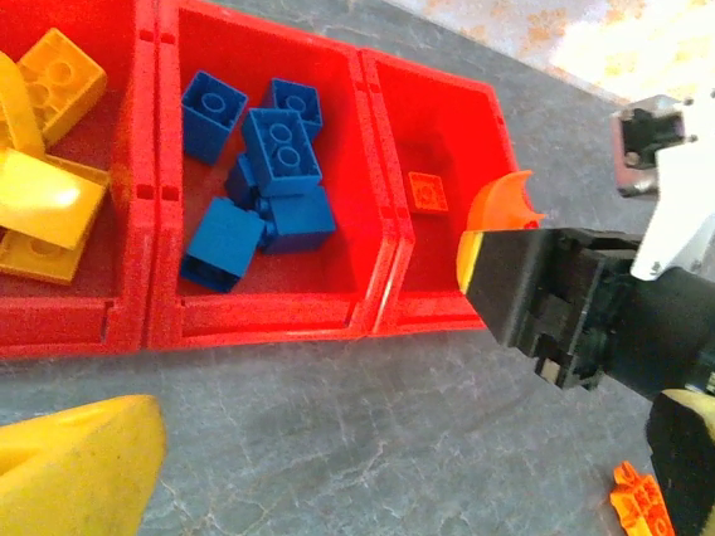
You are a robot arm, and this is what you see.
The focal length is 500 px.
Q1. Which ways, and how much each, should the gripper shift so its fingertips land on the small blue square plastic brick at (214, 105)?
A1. 11.4cm left, 1.4cm up, 22.9cm forward

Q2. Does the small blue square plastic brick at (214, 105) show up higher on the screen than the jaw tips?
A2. yes

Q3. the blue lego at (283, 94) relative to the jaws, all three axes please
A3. 8.0cm left, 1.3cm up, 26.3cm forward

